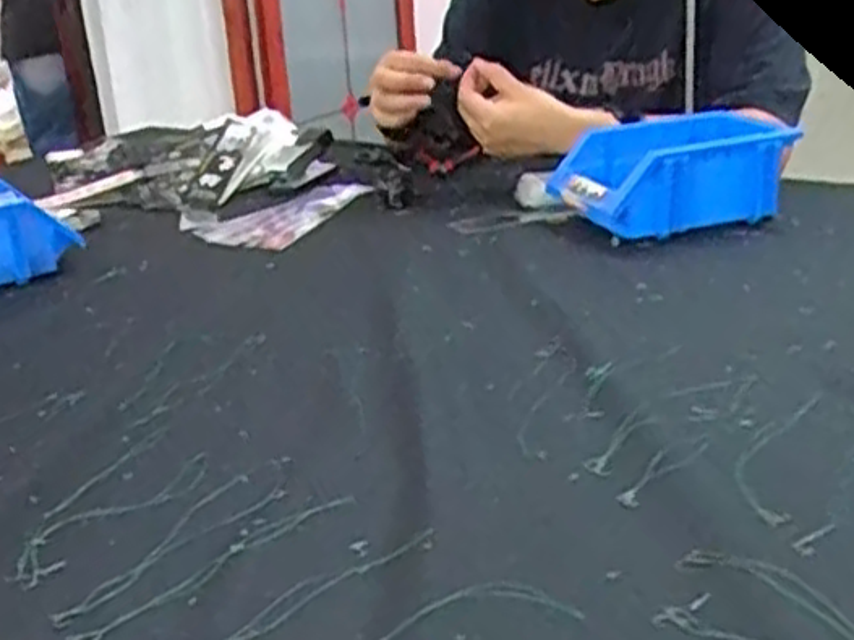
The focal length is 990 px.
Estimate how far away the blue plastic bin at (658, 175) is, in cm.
90.7
